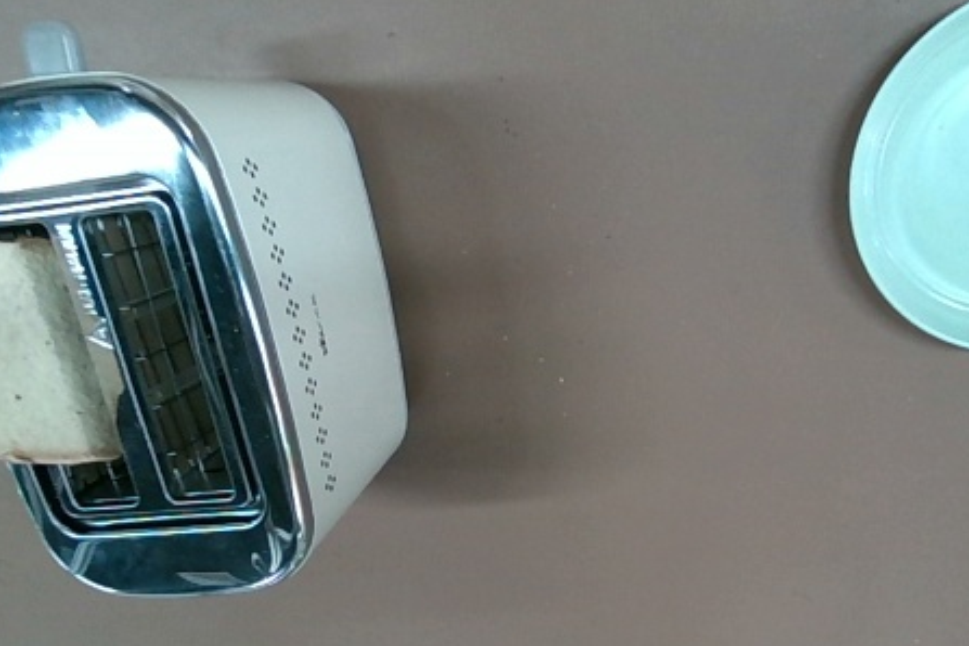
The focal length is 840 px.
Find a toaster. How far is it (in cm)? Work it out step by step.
Location: (200, 207)
Opposite edges: (103, 74), (246, 588)
Size in pixels = sqrt((246 - 103)**2 + (588 - 74)**2) = 534 px
True size ~ 24.4 cm
Depth = focal length * true size / size in pixels = 840 * 24.4 / 534 = 38.4 cm
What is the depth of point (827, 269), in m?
0.51
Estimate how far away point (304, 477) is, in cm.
41.2
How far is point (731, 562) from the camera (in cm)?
59.1
